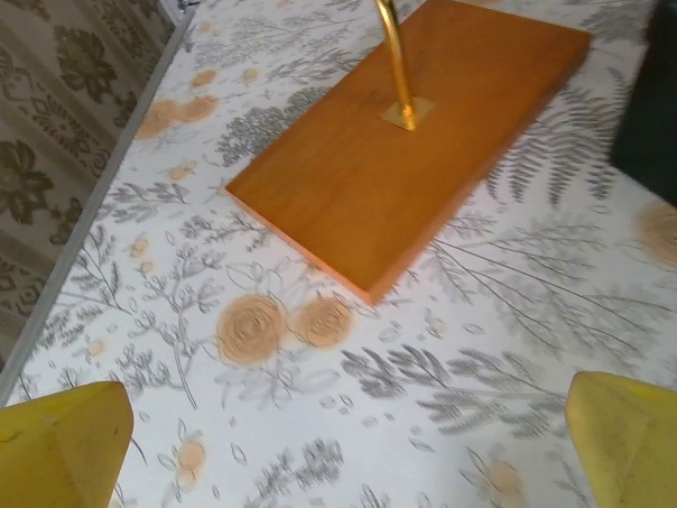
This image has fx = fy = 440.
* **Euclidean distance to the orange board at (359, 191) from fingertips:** 0.161 metres
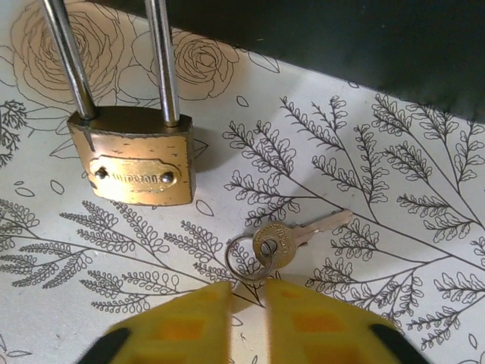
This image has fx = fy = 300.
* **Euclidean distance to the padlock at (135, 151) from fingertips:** 0.055 metres
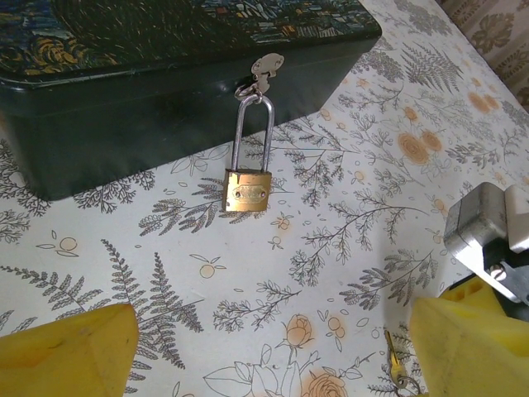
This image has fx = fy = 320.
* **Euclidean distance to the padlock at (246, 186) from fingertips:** 0.116 metres
